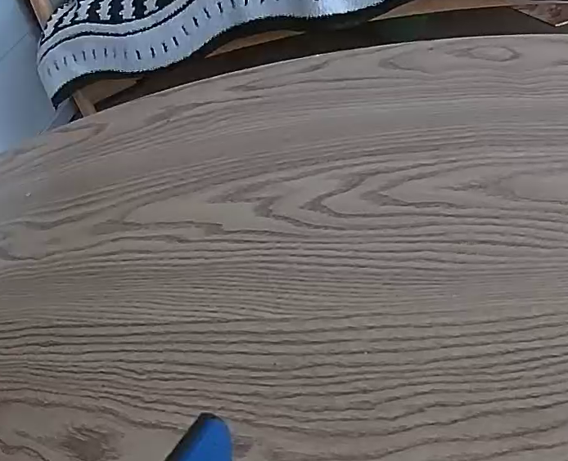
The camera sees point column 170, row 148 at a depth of 44 cm.
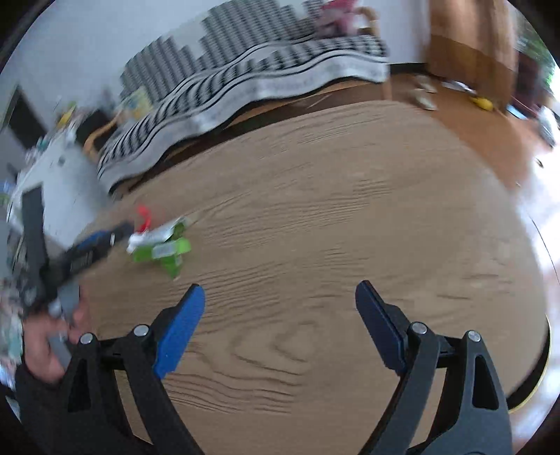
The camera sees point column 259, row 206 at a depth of 28 cm.
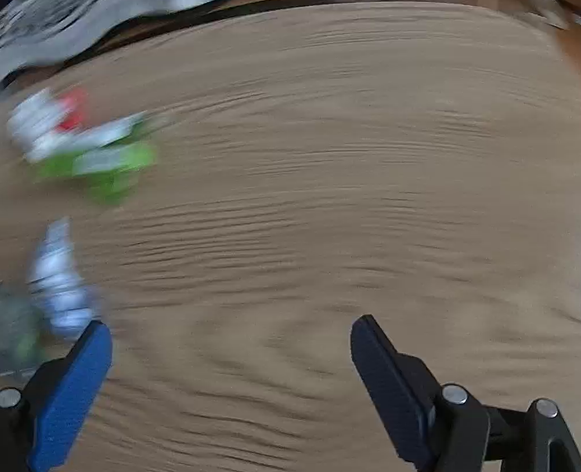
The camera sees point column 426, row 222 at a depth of 21 cm.
